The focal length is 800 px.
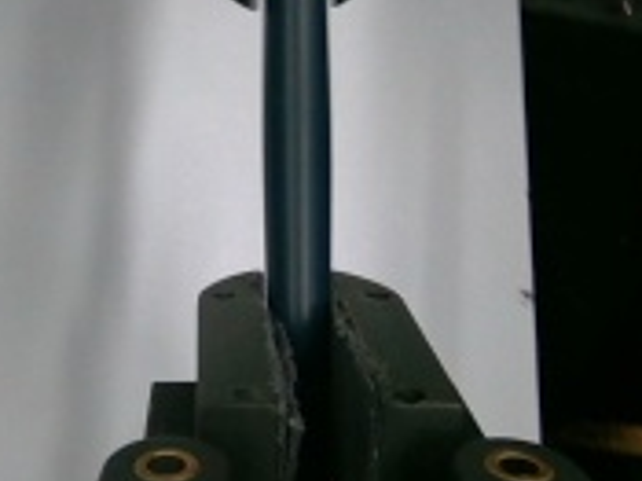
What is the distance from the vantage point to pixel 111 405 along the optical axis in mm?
176

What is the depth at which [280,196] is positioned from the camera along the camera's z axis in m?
0.094

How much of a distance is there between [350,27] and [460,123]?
3.8 cm

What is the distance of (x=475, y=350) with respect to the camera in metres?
0.192

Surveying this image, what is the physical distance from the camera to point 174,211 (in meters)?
0.192

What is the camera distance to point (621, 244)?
1.012 ft

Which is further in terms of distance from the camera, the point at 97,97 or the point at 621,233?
the point at 621,233

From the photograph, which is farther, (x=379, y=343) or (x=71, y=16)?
(x=71, y=16)

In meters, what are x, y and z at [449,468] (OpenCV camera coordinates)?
(0.012, 0.021, 0.075)

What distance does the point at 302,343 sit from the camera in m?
0.096

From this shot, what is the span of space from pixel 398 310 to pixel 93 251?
109 mm

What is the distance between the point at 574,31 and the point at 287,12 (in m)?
0.300

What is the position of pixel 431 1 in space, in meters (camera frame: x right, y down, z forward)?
(0.028, -0.063, 0.221)

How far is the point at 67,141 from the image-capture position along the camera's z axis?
19.4cm

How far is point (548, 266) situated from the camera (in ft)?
1.022

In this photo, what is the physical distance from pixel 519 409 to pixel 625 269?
0.445ft

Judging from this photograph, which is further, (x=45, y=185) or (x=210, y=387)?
(x=45, y=185)
